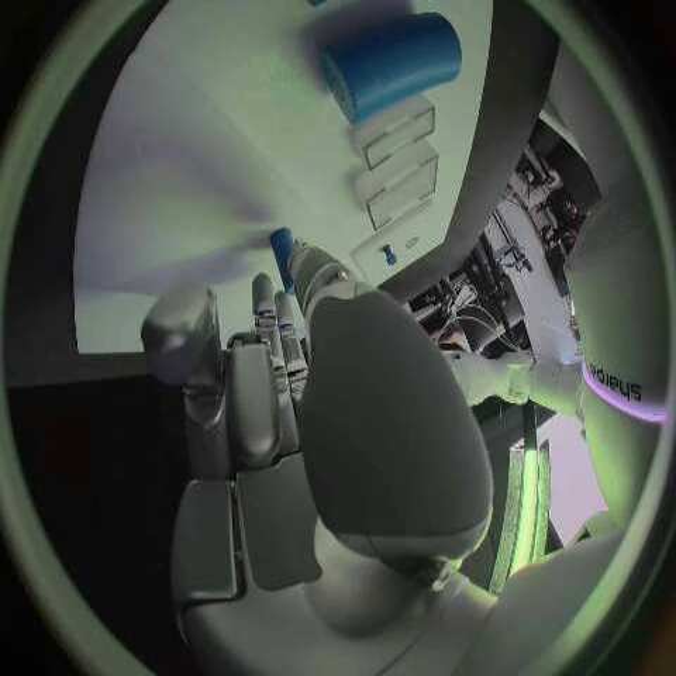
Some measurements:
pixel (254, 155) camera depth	7.9 centimeters.
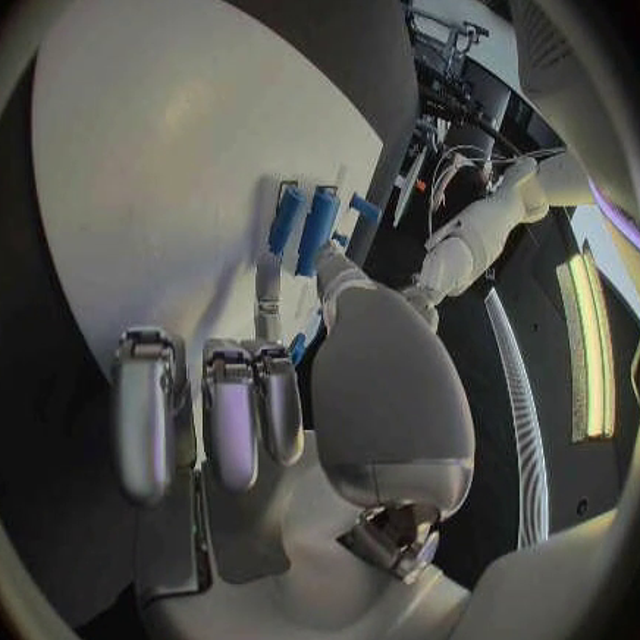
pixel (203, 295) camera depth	10.9 centimeters.
